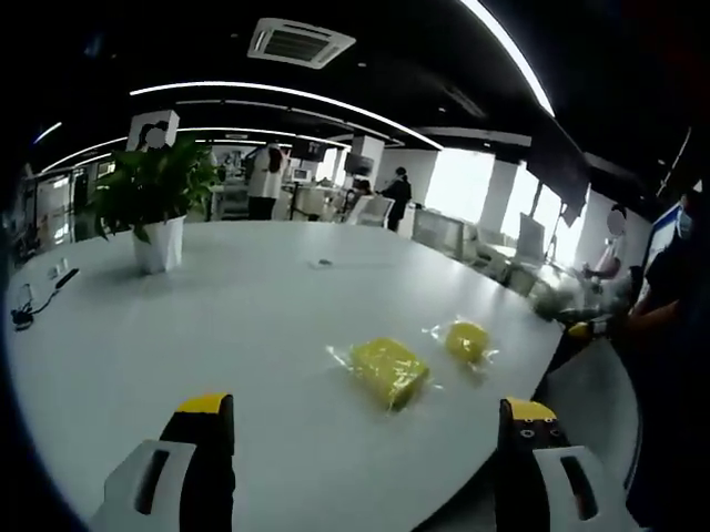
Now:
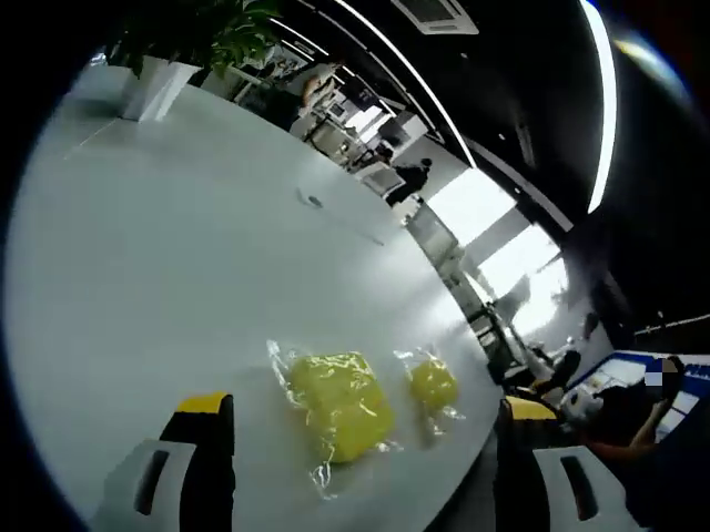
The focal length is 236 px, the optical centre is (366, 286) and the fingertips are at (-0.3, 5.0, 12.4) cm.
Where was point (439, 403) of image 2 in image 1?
[476, 352]
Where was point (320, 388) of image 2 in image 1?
[368, 362]
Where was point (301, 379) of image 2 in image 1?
[355, 361]
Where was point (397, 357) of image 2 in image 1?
[430, 334]
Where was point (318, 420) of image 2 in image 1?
[374, 381]
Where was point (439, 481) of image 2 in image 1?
[492, 410]
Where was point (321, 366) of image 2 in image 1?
[364, 349]
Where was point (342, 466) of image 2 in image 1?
[399, 406]
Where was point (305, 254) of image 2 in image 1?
[337, 299]
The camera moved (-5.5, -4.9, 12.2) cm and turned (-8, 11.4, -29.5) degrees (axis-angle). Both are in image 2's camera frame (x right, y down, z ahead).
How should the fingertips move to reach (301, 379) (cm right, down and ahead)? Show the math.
Match in image 1: (355, 361)
Lens distortion: too large to triangulate
Depth ~ 16.5 cm
Right of the camera ~ -5.0 cm
Down from the camera ~ 7.1 cm
Offset = (right, down, depth) - fingertips = (-5.0, 7.1, 16.5) - (-0.3, 5.0, 12.4) = (-4.7, 2.1, 4.1) cm
Between the fingers? no
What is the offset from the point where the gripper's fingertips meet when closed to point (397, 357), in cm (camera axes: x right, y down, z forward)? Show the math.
Match in image 1: (430, 334)
Lens distortion: small
Without the rotation = (430, 334) rotated by (8, -11.4, 29.5) degrees = (361, 313)
Disparity in y = 313 - 357 = -44 px
Pixels from centre = 313 - 286 = 27 px
Depth = (focal length * move down - pixels from centre * move ahead) / disparity = (236 * (-4.9) - 27 * 12.2) / (-44) = (-1156.4 - 329.4) / (-44) = -1485.8 / (-44) = 33.8 cm
Right of the camera ~ 4.6 cm
Down from the camera ~ 10.6 cm
Offset = (right, down, depth) - fingertips = (4.6, 10.6, 33.8) - (-0.3, 5.0, 12.4) = (4.9, 5.6, 21.4) cm
Between the fingers? no
